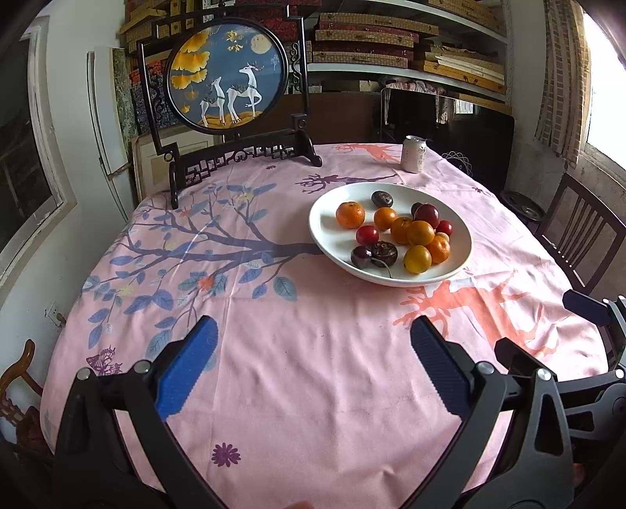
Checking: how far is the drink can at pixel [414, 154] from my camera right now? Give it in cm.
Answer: It's about 53.8 cm away.
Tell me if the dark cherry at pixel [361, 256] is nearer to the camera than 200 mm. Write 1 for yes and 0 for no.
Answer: 0
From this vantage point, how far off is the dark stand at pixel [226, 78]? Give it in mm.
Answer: 430 mm.
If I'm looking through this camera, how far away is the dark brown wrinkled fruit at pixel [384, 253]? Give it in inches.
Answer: Its depth is about 11.7 in.
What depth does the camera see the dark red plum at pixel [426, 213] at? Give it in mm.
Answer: I'd estimate 314 mm.
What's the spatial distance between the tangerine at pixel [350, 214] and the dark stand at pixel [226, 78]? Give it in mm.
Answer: Approximately 434 mm.
